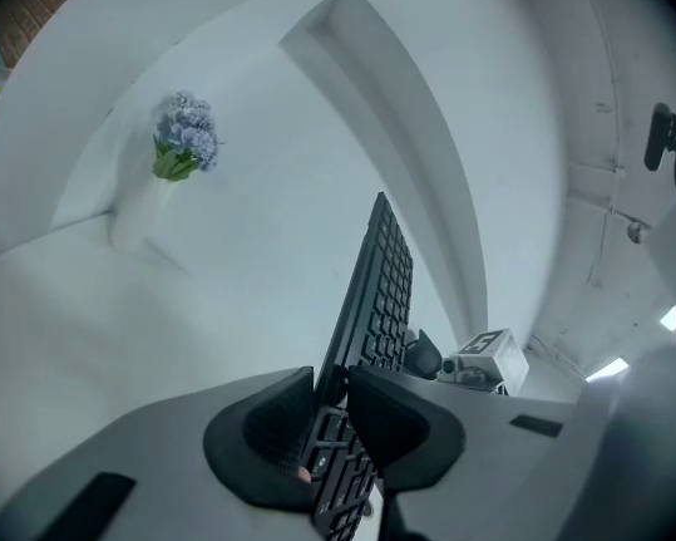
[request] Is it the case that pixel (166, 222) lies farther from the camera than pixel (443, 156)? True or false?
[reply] false
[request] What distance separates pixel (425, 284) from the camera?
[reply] 63.9 cm
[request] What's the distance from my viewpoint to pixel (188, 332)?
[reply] 29.2 cm
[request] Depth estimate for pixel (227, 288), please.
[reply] 40.1 cm
